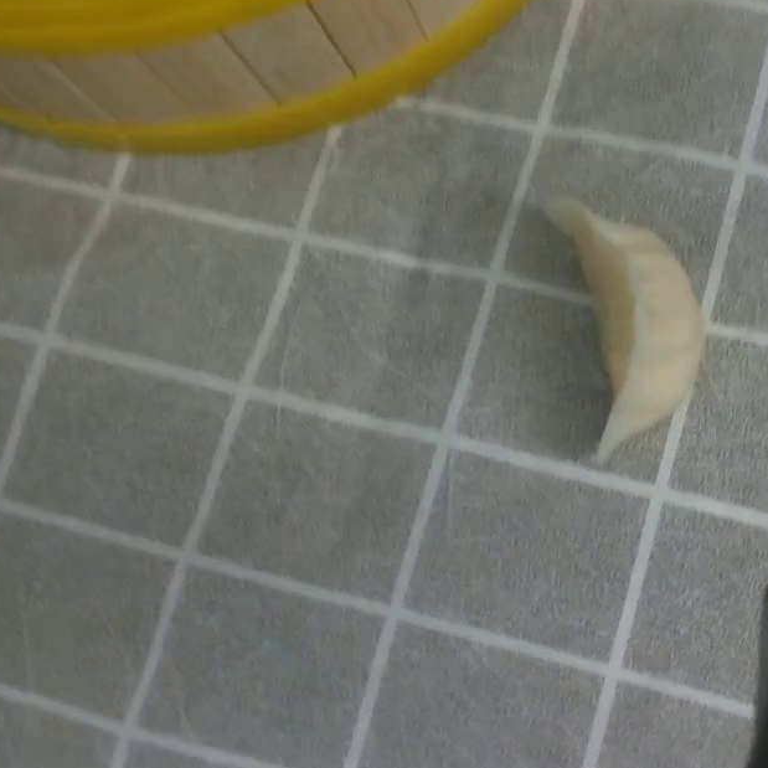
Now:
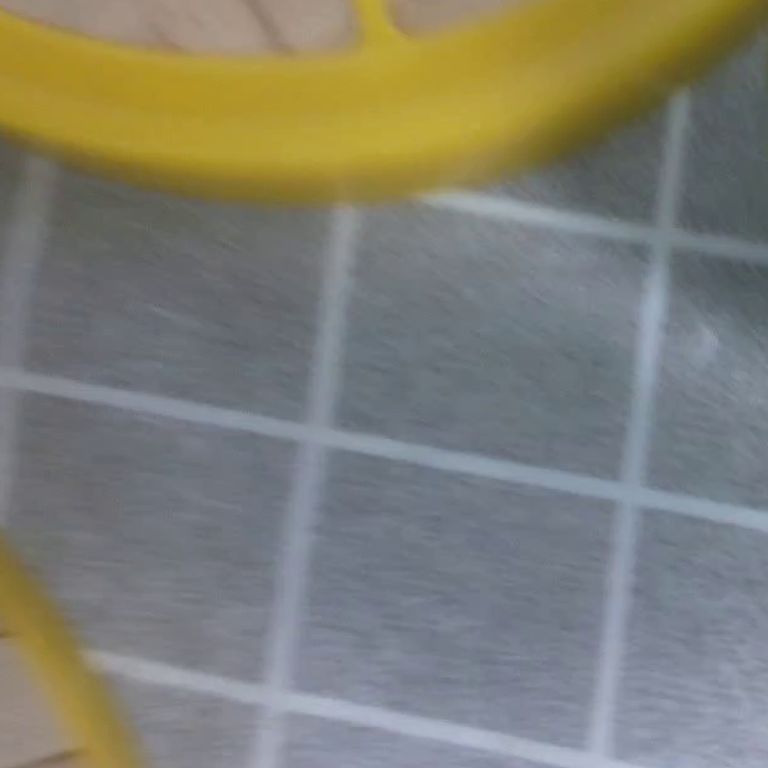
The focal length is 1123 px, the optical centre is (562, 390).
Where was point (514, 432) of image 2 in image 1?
out of view
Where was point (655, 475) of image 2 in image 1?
out of view
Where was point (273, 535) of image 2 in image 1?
out of view
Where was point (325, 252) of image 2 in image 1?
out of view
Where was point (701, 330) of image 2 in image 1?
out of view
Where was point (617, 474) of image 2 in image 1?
out of view
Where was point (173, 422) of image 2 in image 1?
out of view
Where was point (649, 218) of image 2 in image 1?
out of view
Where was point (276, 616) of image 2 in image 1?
out of view
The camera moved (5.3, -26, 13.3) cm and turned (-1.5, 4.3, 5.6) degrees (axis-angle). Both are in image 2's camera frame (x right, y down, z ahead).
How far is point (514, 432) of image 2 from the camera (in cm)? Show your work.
Match in image 1: out of view, so can't triangulate
Depth by eye ≈ 16.0 cm
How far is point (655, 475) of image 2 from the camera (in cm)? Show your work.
Match in image 1: out of view, so can't triangulate
Depth by eye ≈ 15.9 cm
